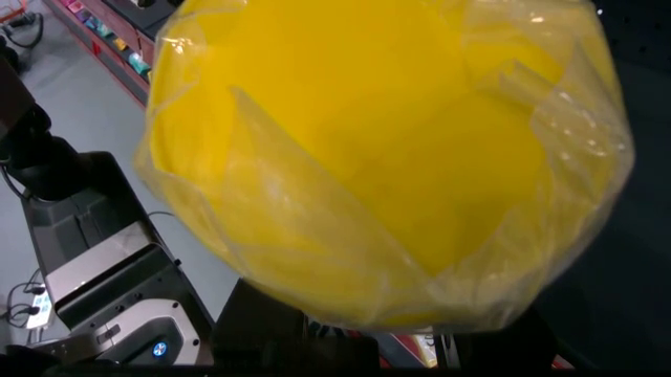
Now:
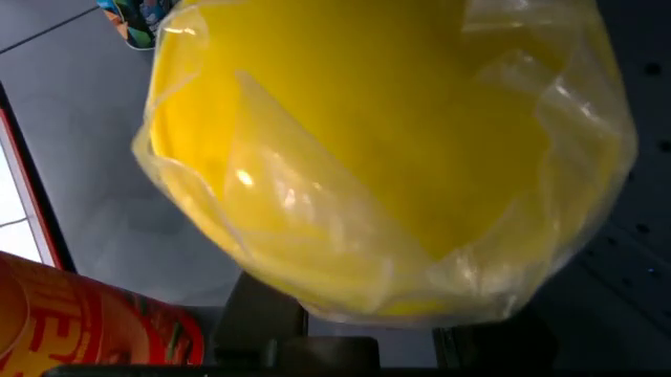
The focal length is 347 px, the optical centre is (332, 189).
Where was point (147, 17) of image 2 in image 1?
out of view
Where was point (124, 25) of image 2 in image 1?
out of view
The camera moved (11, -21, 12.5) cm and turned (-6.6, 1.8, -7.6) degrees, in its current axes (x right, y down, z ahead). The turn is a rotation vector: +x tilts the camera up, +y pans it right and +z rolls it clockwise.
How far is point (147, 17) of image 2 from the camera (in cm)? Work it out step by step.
Same point in image 1: out of view, so can't triangulate
Estimated depth ~ 34.0 cm
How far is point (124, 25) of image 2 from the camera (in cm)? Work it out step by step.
Same point in image 1: out of view, so can't triangulate
Estimated depth ~ 34.7 cm
